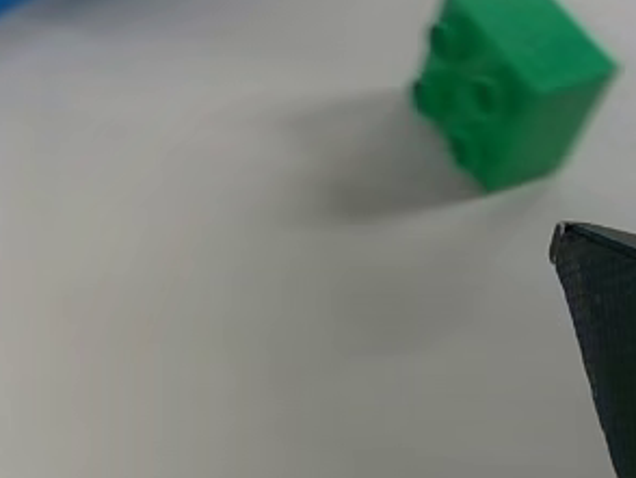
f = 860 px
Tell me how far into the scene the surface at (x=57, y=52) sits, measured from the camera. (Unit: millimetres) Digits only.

183

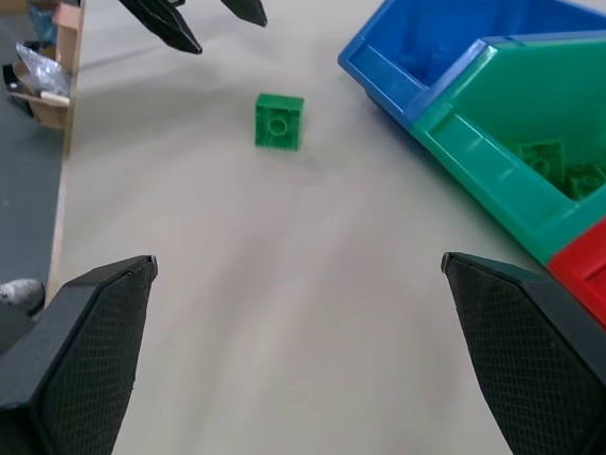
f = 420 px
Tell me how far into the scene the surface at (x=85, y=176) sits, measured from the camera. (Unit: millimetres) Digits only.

262

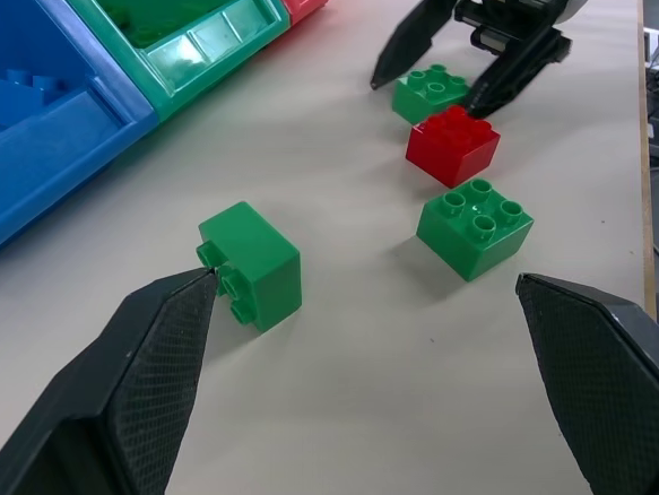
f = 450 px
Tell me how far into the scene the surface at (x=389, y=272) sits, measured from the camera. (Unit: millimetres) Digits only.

178

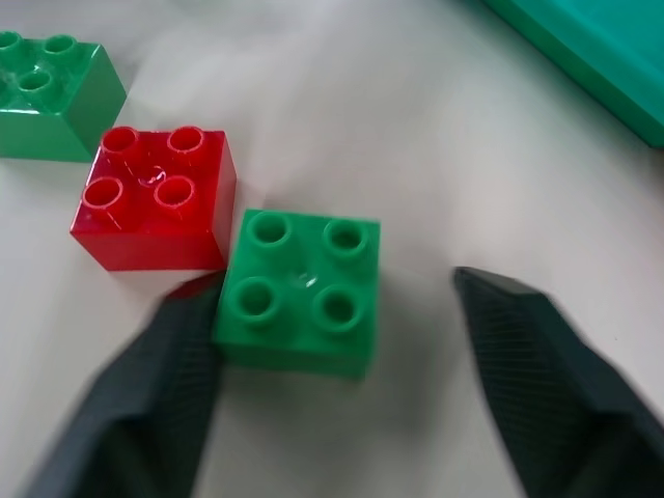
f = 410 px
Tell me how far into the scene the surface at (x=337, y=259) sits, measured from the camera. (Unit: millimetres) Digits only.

85

